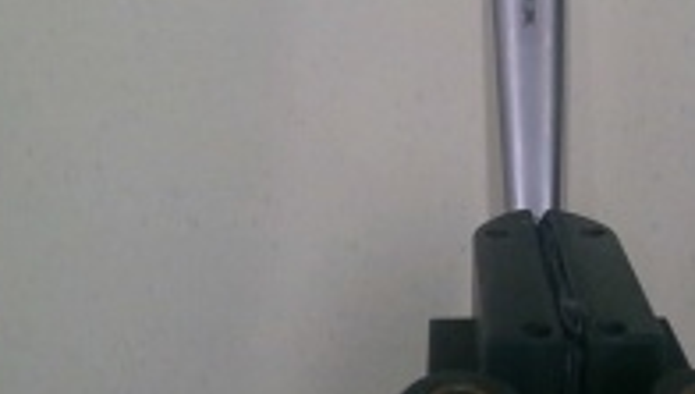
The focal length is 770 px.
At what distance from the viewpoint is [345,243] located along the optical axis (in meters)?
0.140

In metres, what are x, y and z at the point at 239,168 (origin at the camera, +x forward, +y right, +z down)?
(0.144, -0.019, -0.005)

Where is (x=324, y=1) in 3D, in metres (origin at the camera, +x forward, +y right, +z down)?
(0.144, -0.004, -0.036)

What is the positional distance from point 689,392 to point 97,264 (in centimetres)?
11.0

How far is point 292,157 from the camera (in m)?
0.143

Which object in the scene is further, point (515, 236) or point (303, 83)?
point (303, 83)

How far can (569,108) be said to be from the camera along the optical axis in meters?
0.136

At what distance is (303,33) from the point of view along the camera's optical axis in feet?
0.474

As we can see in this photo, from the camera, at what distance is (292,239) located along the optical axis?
0.141 metres

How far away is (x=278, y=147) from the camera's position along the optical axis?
0.469 feet

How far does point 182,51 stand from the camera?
0.483 feet

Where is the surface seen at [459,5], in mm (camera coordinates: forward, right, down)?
(141, 21, -35)

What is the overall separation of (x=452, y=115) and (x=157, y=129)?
0.174 feet

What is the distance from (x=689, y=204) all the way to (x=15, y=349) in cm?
12.3

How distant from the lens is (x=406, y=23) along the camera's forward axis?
5.58 inches

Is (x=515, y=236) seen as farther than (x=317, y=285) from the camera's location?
No

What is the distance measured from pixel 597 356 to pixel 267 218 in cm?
8.1

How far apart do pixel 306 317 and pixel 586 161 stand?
57mm

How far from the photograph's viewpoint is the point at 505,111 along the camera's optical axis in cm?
13.7
